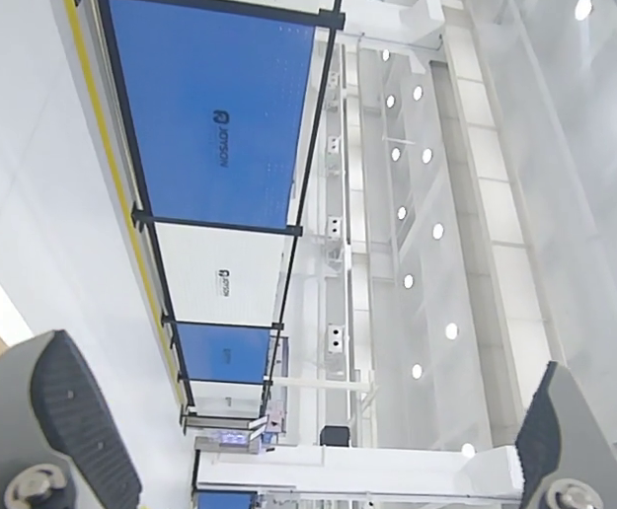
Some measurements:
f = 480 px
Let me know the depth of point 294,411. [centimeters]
765.5
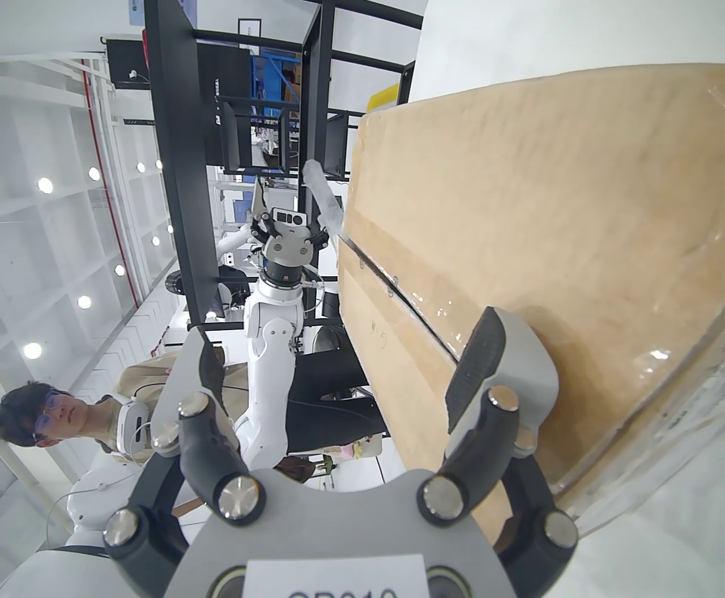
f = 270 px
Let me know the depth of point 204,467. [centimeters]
6.3
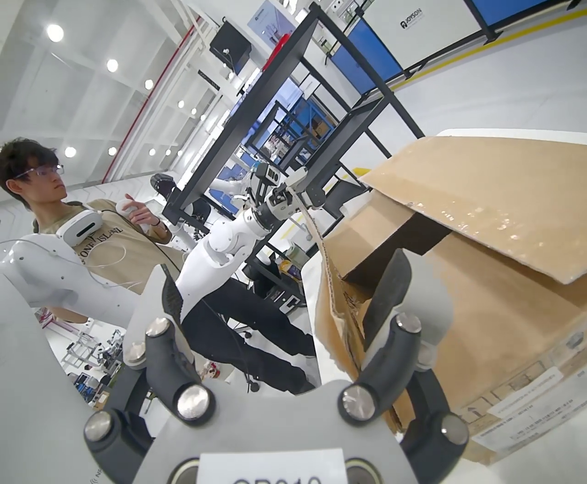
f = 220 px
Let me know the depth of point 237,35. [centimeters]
280.2
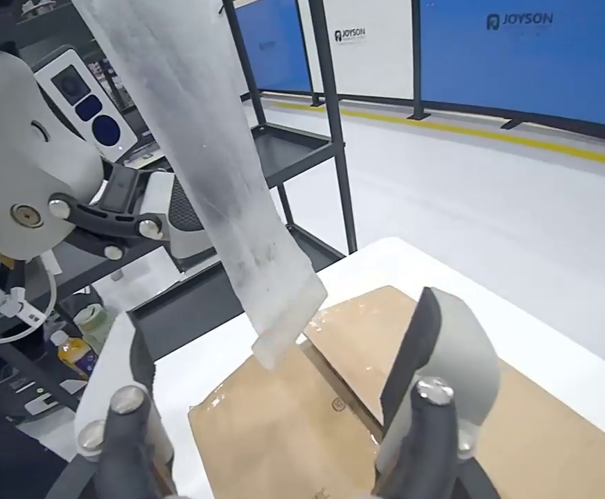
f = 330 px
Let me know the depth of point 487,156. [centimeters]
205.1
